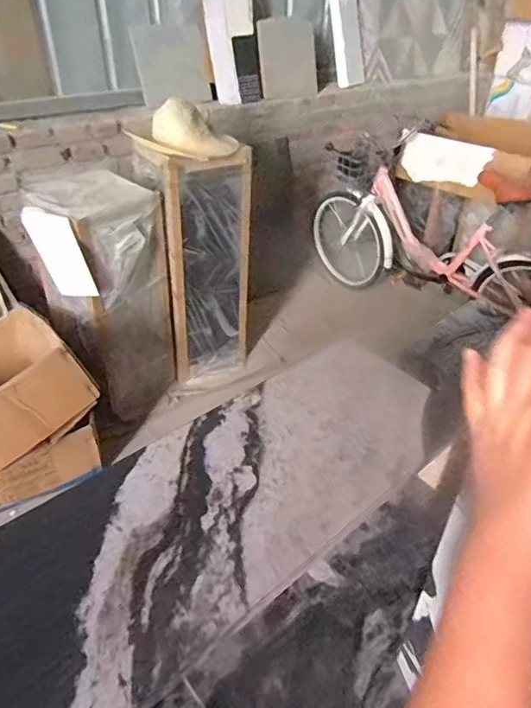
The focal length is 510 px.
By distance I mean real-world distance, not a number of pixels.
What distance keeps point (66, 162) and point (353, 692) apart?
6.107 ft

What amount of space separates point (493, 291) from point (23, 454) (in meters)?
1.837

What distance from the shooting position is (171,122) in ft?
5.103

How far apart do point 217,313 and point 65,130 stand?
2.769ft

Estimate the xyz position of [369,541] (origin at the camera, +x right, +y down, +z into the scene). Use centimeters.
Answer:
(15.7, 28.1, 78.0)

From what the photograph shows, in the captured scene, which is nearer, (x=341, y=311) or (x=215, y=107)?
(x=215, y=107)

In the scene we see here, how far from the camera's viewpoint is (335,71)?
2.364 metres

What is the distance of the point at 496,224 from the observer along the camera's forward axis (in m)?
2.275

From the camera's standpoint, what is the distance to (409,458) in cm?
68.5

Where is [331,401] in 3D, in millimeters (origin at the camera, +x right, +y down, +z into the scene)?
(98, 69, 755)

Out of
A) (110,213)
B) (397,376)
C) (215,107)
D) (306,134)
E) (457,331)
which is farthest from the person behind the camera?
(306,134)

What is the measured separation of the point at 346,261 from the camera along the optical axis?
2615 millimetres

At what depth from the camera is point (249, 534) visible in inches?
23.10

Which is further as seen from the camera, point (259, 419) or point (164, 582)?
point (259, 419)

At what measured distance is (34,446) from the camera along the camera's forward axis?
4.815ft

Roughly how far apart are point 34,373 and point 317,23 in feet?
6.139

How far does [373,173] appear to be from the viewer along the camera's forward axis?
2165 millimetres

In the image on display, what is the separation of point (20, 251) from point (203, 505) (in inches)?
66.84

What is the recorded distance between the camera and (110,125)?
74.65 inches

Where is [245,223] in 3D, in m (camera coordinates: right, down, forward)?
(-0.069, -0.455, 1.780)

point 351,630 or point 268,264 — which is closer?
point 351,630

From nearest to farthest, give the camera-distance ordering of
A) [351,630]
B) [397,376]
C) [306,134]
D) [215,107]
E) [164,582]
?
[164,582]
[351,630]
[397,376]
[215,107]
[306,134]
